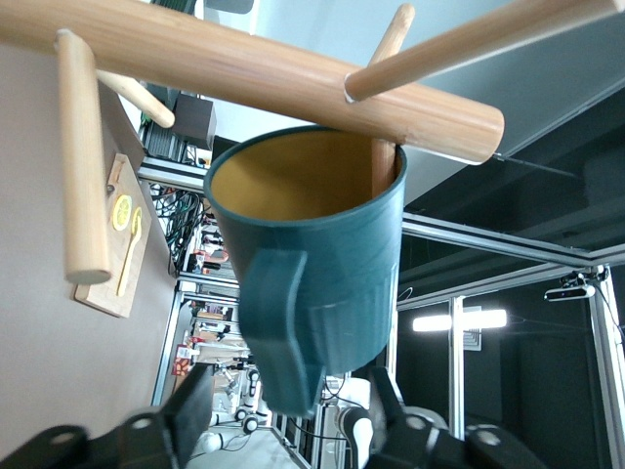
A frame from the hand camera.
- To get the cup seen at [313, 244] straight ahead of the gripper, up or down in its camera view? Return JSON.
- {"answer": "up"}
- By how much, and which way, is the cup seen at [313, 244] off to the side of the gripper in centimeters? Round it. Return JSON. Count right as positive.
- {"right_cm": 1}
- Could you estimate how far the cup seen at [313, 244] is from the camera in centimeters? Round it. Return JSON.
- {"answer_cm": 13}
